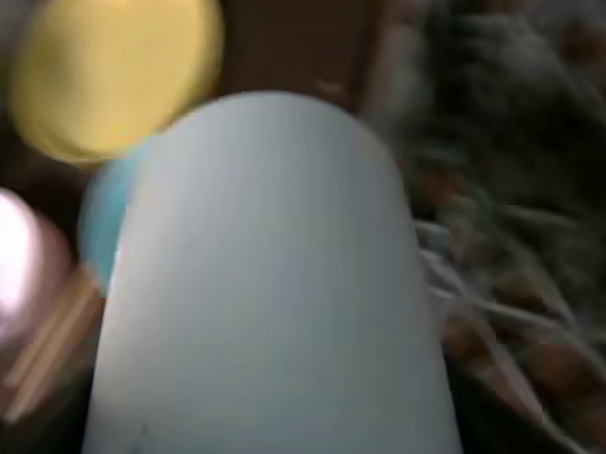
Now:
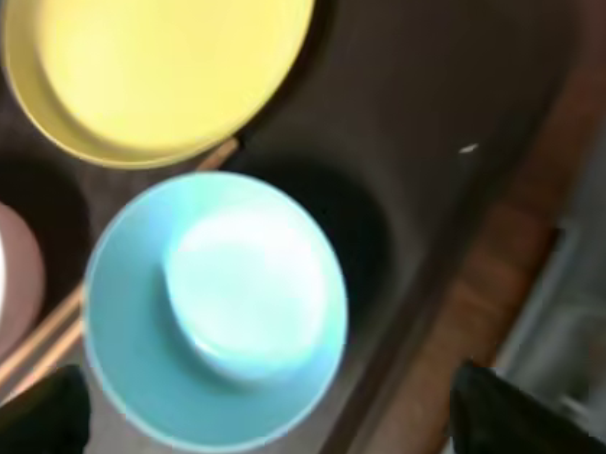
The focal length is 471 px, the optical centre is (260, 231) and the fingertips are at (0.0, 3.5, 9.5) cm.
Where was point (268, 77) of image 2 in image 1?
[190, 66]
